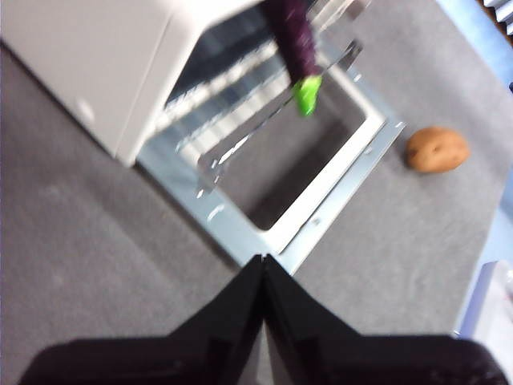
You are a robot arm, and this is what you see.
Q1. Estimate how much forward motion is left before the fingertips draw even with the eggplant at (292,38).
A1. 0.24 m

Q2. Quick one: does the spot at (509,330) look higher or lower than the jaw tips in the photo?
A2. Lower

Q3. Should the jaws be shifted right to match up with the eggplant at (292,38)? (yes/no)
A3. Yes

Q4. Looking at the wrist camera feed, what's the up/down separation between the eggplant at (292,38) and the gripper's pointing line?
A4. 0.09 m up

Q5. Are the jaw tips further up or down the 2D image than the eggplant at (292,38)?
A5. Down

